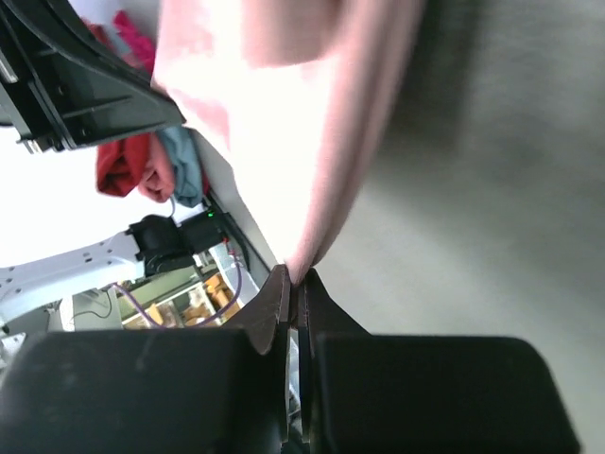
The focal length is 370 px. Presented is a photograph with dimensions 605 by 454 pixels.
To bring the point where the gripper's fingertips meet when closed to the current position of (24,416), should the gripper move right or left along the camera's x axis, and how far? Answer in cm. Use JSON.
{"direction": "left", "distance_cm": 2.0}

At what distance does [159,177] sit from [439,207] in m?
0.503

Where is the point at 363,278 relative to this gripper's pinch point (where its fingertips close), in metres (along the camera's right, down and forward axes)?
(0.040, 0.014, 0.082)

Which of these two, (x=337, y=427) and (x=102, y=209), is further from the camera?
(x=102, y=209)

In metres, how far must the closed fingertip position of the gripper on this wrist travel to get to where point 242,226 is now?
0.376

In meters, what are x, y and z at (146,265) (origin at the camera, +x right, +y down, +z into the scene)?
(-0.237, 0.058, 0.554)

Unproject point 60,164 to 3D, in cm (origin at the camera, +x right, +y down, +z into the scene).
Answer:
(-47.8, -12.2, 71.9)

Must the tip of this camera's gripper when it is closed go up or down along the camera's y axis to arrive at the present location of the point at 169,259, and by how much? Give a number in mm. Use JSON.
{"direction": "down", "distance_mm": 33}

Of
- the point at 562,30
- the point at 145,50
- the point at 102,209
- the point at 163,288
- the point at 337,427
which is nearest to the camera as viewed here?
the point at 337,427

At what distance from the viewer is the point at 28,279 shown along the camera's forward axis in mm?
480

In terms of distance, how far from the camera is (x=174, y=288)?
4.097 meters

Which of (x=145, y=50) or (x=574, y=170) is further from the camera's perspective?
(x=145, y=50)

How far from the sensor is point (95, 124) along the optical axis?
26.0 cm

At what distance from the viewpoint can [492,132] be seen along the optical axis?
0.105 meters

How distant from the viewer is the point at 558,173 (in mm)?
93

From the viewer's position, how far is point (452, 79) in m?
0.108

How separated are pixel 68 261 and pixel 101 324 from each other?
0.524 m

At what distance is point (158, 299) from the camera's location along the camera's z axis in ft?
13.119

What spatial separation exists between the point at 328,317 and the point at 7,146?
791mm

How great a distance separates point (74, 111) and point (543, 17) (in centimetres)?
27.2

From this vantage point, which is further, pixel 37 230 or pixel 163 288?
pixel 163 288

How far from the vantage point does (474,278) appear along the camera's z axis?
13.9 centimetres

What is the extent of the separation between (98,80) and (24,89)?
44mm

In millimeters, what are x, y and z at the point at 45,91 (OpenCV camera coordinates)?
(-167, -87, 236)

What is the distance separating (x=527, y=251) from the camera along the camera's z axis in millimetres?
112

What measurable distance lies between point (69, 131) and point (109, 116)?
28mm

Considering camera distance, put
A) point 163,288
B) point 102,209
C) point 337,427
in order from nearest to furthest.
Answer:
point 337,427, point 102,209, point 163,288
